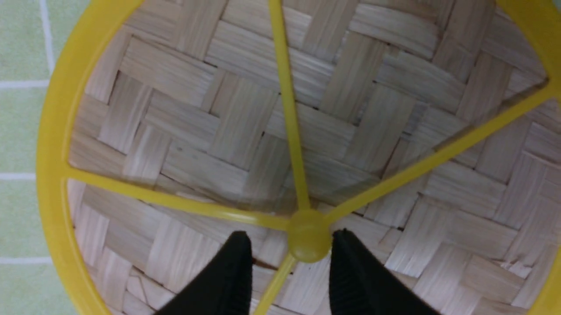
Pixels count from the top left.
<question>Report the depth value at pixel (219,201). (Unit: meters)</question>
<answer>Looks like 0.140 m.</answer>
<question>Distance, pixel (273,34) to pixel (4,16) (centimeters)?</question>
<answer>Somewhere around 11.3 cm.</answer>
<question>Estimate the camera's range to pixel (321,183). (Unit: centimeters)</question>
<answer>13.5 cm.</answer>
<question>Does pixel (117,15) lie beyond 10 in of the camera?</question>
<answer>No.</answer>
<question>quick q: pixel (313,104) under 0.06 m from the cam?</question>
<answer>No.</answer>
